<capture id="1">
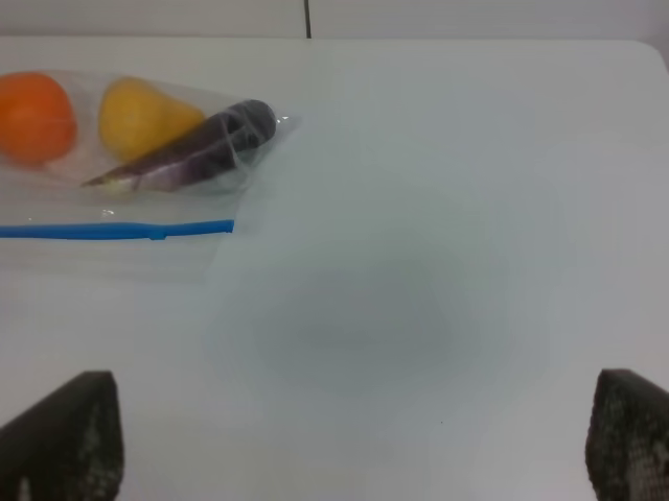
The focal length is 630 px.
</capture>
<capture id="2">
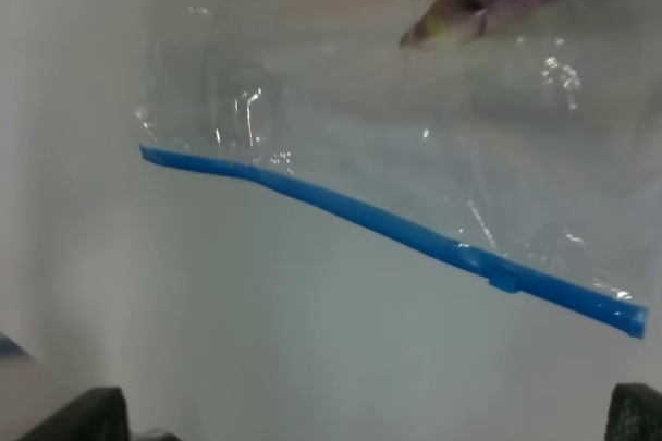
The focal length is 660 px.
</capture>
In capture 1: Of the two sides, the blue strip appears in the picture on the left.
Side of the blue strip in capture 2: right.
